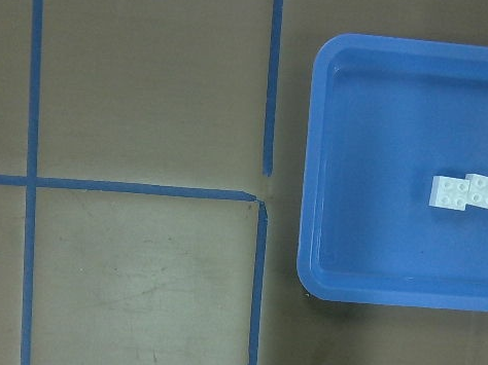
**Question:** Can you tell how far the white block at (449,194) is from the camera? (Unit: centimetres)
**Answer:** 49 centimetres

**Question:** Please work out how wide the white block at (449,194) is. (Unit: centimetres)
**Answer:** 4 centimetres

